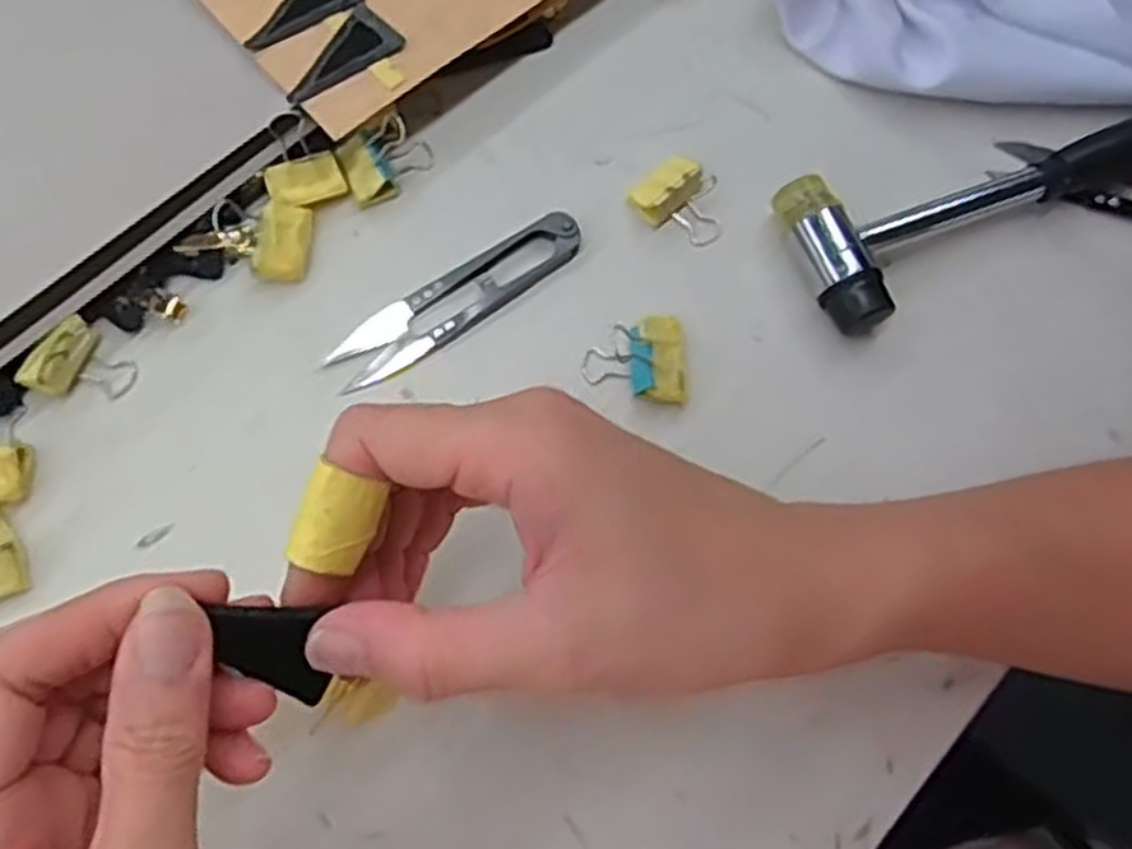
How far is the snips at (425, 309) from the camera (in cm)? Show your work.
Edges: (326, 367), (575, 219)
Physical span ≈ 10.6 cm
Apparent span = √((575 - 326)² + (367 - 219)²) = 290 px
Focal length ≈ 970 px
Depth = focal length × physical span / apparent span = 970 × 10.6 / 290 = 35.5 cm
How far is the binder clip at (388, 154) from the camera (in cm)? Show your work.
Edges: (350, 197), (429, 148)
Physical span ≈ 3.6 cm
Apparent span = √((429 - 350)² + (197 - 148)²) = 93 px
Depth = focal length × physical span / apparent span = 970 × 3.6 / 93 = 37.5 cm
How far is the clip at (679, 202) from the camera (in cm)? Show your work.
Edges: (628, 191), (708, 191)
Physical span ≈ 3.0 cm
Apparent span = 708 - 628 = 80 px
Depth = focal length × physical span / apparent span = 970 × 3.0 / 80 = 36.4 cm
